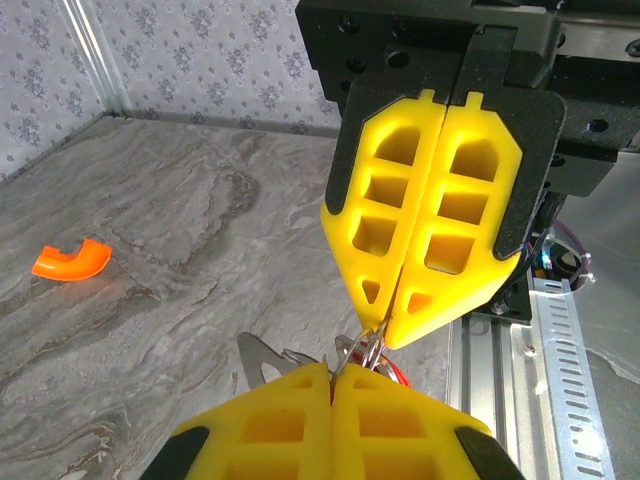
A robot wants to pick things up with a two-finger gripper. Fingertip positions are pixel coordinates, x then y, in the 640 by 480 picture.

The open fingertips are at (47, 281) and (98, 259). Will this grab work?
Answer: No

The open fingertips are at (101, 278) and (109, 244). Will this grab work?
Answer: Yes

